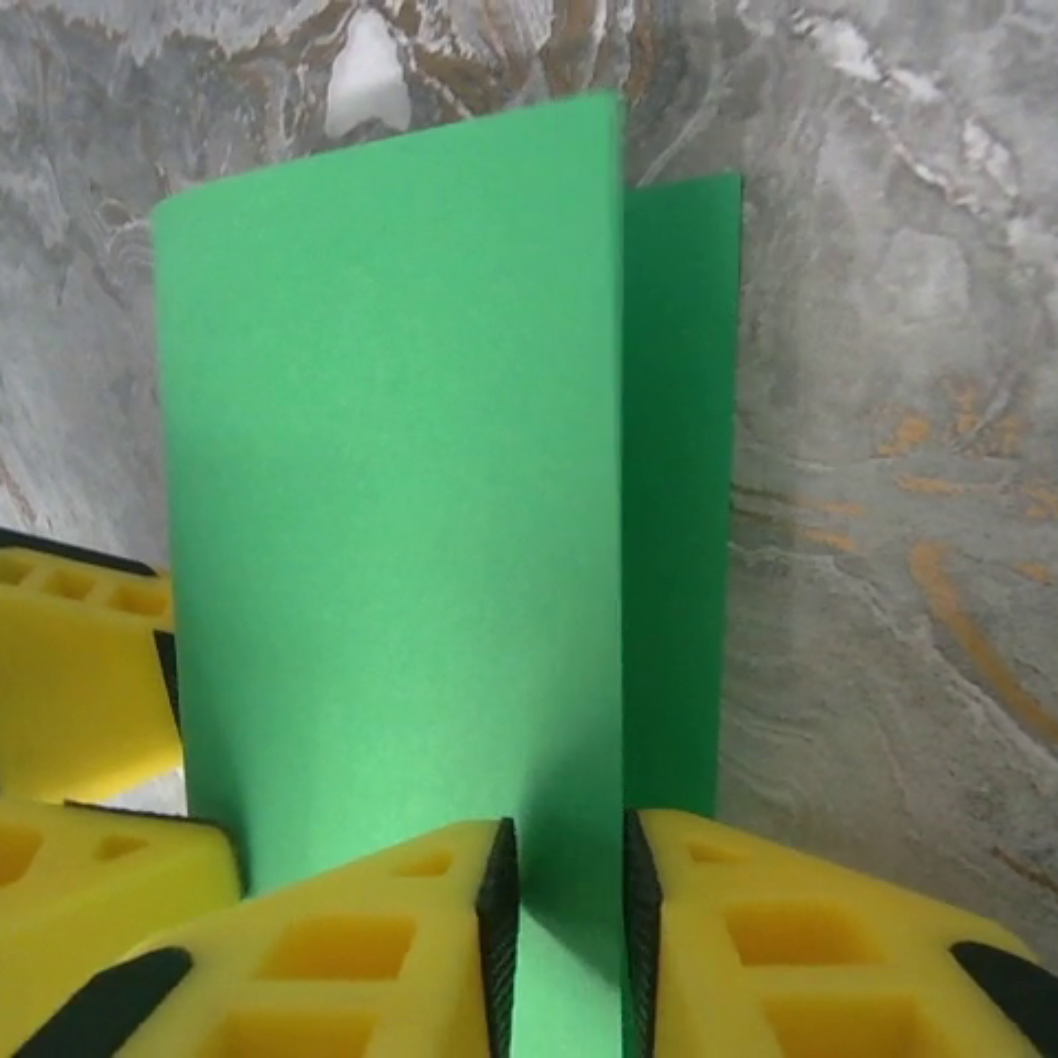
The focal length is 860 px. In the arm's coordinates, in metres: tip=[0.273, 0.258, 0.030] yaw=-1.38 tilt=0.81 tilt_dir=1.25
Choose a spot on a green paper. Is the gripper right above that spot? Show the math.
Green paper: pixel (389, 318)
Going straight down, the gripper lands at: (570, 855)
Offset right in the picture ≈ -0.019 m
Offset up in the picture ≈ 0.059 m
Picture right, in the arm's axes = (cos(yaw), sin(yaw)) = (cos(-1.38), sin(-1.38)) = (0.190, -0.982)
Picture up, in the arm's axes = (-sin(yaw), cos(yaw)) = (0.982, 0.190)
Move = offset right · picture right + offset up · picture up = -0.019 · (0.190, -0.982) + 0.059 · (0.982, 0.190) = (0.054, 0.030) m
Target = tip + move = (0.273, 0.258) + (0.054, 0.030) = (0.327, 0.288) m
Length of the move = √(0.054² + 0.030²) = 0.062 m
Lined up (within 0.02 m)? 0.062 ≥ 0.02, so no
